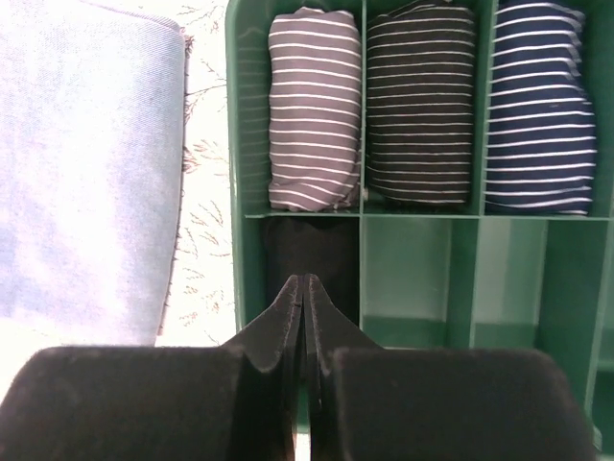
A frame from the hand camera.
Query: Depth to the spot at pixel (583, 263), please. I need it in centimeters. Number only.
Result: 20.0
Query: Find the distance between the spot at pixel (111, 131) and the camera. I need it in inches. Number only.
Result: 9.8
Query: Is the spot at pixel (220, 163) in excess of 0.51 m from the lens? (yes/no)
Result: no
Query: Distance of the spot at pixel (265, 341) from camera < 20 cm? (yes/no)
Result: yes
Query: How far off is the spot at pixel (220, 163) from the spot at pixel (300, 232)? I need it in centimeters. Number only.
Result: 10.4
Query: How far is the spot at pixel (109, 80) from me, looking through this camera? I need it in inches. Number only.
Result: 9.6
